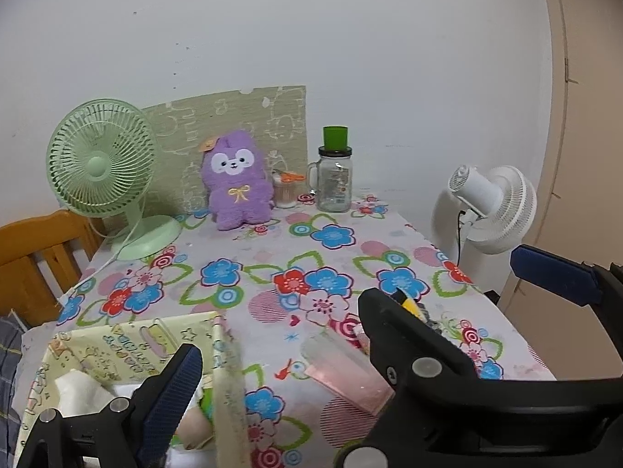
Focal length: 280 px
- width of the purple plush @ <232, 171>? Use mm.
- I'd say 129 mm.
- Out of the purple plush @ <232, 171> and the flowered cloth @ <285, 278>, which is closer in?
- That would be the flowered cloth.
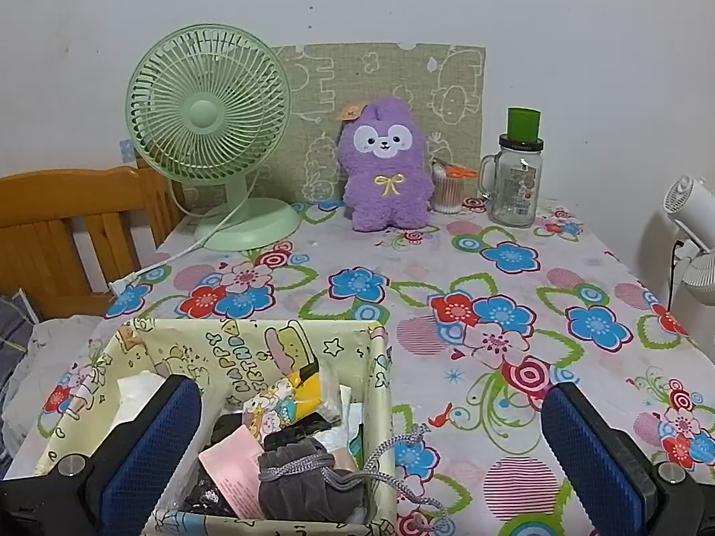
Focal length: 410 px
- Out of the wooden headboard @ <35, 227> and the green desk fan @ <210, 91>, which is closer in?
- That would be the green desk fan.
